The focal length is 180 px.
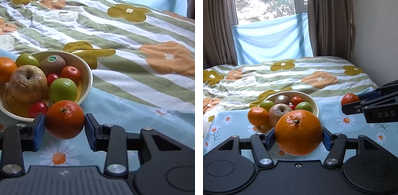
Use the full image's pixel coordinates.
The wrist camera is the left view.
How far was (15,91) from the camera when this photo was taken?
0.947 feet

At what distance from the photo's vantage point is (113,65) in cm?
68.5

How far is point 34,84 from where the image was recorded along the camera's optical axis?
296 mm

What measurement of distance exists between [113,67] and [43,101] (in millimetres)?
421

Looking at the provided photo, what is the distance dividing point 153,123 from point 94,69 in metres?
0.42

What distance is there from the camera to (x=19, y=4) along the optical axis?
1.08 m

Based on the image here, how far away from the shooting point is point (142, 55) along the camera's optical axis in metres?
0.74

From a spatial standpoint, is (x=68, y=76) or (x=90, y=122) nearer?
(x=90, y=122)

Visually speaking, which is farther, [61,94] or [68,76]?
[68,76]

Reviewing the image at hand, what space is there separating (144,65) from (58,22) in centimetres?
59.3

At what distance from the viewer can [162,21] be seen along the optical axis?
95.9 cm

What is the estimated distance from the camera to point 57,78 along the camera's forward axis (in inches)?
13.55

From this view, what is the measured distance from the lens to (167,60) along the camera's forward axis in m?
0.72

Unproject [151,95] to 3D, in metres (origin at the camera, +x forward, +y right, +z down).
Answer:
(0.608, 0.191, -0.005)

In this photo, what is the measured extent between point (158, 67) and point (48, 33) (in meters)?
0.60

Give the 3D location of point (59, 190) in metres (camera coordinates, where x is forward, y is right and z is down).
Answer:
(0.050, -0.010, 0.030)

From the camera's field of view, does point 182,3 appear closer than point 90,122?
No
